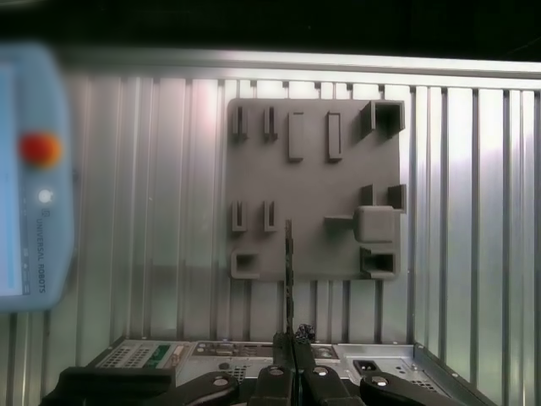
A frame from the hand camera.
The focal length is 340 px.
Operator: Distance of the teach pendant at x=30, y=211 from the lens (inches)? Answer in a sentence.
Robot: The camera is separated from the teach pendant at x=30, y=211 by 14.1 in.
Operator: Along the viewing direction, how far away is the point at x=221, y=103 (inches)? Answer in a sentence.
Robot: The camera is separated from the point at x=221, y=103 by 16.0 in.
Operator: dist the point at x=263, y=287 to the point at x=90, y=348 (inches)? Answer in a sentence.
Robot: From the point at x=263, y=287 to the point at x=90, y=348 it is 8.5 in.
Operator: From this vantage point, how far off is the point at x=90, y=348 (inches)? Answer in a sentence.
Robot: The point at x=90, y=348 appears at a camera distance of 15.5 in.
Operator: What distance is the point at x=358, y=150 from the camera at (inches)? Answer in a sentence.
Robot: The photo places the point at x=358, y=150 at a depth of 15.8 in.
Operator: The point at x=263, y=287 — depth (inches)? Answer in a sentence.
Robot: The distance from the camera to the point at x=263, y=287 is 15.8 in.
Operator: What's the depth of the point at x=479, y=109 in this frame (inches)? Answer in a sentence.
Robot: The point at x=479, y=109 appears at a camera distance of 16.3 in.
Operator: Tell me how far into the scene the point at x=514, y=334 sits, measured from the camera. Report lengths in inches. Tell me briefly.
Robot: The point at x=514, y=334 sits 16.0 in from the camera.
